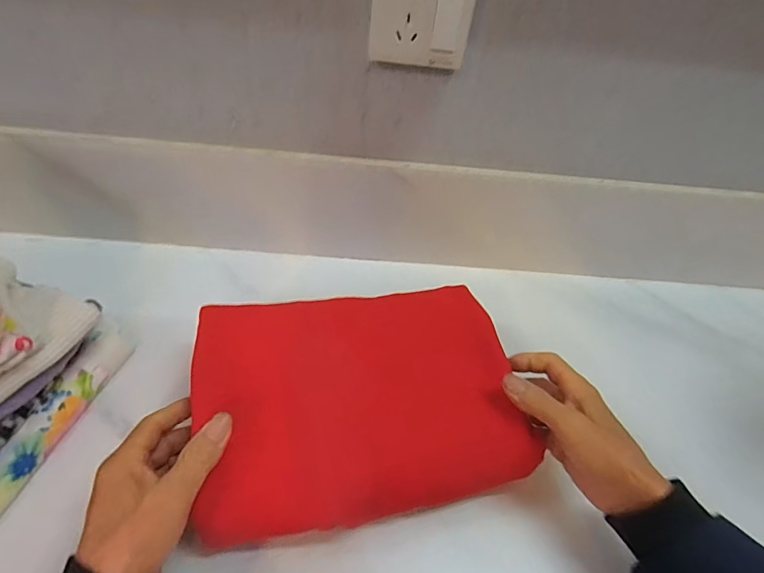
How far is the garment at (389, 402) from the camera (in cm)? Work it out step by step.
Edges: (192, 429), (534, 429)
Physical size ≈ 28.5 cm
Size in pixels = 534 - 192 = 342 px
Focal length ≈ 420 px
Distance = focal length * physical size / size in pixels = 420 * 28.5 / 342 = 35.0 cm
